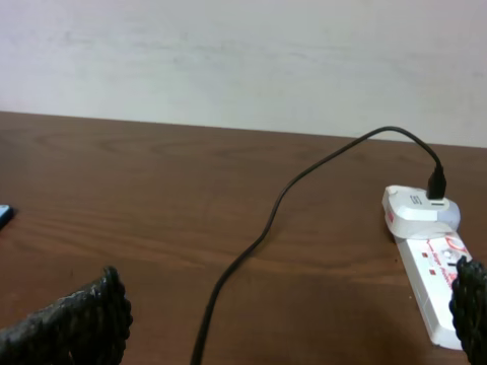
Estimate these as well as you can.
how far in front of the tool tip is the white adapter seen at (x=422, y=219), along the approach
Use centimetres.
20.5 centimetres
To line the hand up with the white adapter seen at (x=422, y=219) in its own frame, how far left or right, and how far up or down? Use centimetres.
right 13.5 centimetres; down 9.6 centimetres
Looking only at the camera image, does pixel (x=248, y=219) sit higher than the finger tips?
yes
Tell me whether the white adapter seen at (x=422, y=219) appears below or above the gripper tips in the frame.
above
